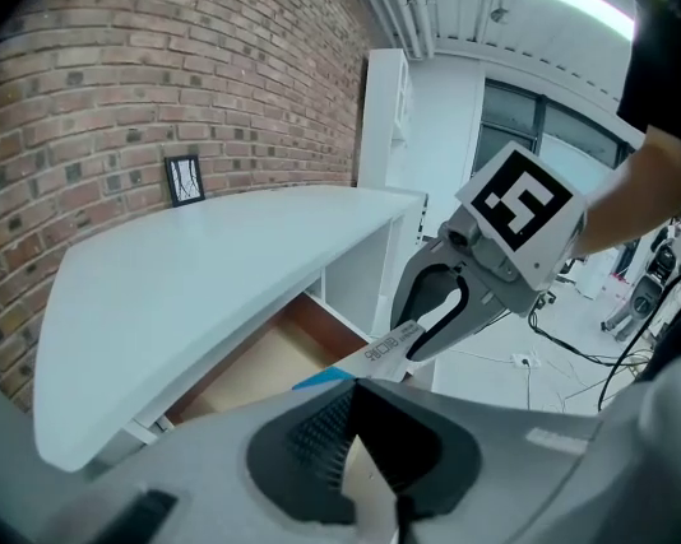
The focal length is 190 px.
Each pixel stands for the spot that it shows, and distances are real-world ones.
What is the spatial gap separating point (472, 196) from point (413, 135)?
9.096 ft

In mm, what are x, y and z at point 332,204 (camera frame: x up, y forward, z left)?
(186, 520, 24)

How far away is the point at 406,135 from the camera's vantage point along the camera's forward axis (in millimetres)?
1804

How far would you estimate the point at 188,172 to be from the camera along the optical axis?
0.50m

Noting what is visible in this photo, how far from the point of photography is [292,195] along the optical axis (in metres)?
0.66

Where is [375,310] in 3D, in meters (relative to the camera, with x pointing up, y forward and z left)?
(-0.202, 0.995, -0.186)

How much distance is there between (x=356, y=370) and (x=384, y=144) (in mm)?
1709

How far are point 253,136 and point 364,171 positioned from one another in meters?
1.07

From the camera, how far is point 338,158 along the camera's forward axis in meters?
1.35

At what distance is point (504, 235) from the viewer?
10.7 centimetres

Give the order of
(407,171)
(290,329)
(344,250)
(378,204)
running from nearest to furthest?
(344,250)
(290,329)
(378,204)
(407,171)

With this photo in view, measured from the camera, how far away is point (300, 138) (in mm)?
934

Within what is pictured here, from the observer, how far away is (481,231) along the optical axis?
12.6 centimetres

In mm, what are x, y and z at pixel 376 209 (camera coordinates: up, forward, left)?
(165, 493, -94)

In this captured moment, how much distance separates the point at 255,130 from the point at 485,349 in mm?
1669

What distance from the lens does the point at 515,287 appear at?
114 mm

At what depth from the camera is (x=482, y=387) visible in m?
0.73

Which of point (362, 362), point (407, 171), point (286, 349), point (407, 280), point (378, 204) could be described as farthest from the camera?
point (407, 171)

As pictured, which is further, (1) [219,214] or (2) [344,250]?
(1) [219,214]

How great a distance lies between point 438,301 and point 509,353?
4.179 ft

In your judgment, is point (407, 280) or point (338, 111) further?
point (338, 111)

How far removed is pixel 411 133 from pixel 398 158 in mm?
599

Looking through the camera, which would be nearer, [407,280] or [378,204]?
[407,280]
